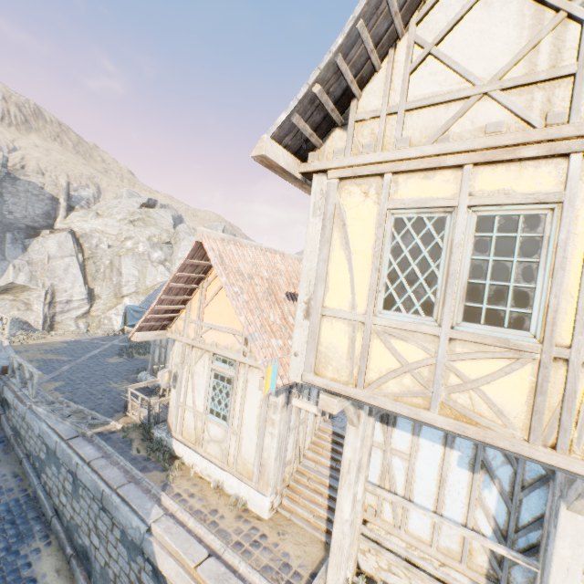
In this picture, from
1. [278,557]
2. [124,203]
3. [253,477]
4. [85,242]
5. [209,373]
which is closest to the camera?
[278,557]

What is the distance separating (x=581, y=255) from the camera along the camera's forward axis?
2668 millimetres

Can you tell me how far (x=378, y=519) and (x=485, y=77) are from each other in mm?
7065

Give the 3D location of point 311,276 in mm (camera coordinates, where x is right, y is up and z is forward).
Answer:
(284, 231, 4223)

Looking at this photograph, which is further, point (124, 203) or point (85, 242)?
point (124, 203)

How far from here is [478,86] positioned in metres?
3.11

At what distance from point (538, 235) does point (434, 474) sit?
4368mm

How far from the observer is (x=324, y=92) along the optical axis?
3.49 m

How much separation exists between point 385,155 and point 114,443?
10322mm

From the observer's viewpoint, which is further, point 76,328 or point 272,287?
point 76,328

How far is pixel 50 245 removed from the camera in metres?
33.8

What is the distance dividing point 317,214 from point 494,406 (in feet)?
10.2

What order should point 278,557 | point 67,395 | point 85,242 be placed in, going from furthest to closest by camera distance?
point 85,242, point 67,395, point 278,557

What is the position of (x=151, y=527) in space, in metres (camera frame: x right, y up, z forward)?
(-2.88, -4.81, 5.96)

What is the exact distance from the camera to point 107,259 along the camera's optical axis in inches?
1430

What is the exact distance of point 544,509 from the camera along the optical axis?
4.30m

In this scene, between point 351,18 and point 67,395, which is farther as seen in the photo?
point 67,395

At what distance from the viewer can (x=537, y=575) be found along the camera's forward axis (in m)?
4.05

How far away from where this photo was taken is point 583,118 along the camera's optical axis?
2.68 m

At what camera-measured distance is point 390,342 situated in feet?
11.7

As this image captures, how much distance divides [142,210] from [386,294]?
45.5 meters

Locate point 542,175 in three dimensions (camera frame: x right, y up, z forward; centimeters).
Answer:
(244, 114, 285)

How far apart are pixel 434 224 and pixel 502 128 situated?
1.09 meters
